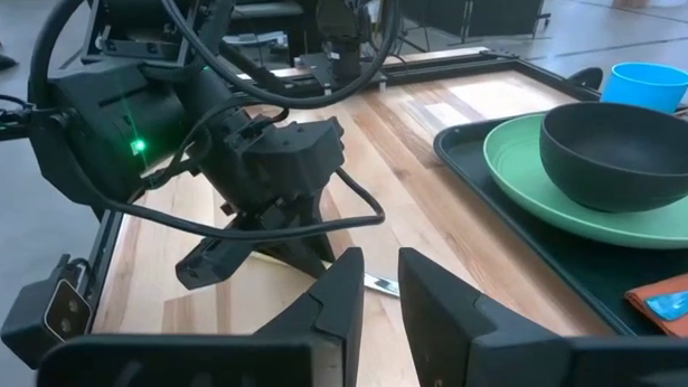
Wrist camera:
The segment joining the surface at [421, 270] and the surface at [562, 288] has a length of 29 cm.
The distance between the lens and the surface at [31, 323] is 23 cm.
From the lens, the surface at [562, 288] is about 31 cm away.
